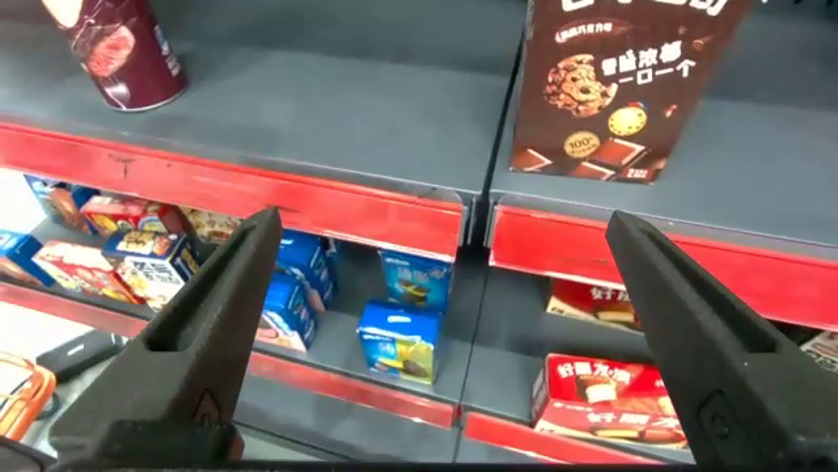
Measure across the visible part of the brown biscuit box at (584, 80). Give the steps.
True span: about 8.5 cm
Edges: (523, 73), (699, 93)
Apparent span = sqrt((699 - 523)^2 + (93 - 73)^2) = 177 px
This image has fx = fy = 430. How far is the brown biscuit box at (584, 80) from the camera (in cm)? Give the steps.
Depth = focal length * true span / apparent span = 430 * 8.5 / 177 = 20.6 cm
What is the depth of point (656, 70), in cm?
19.9
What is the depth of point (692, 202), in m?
0.246
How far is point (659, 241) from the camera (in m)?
0.104
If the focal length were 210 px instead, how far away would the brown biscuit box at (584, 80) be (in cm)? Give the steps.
Depth = focal length * true span / apparent span = 210 * 8.5 / 177 = 10.1 cm
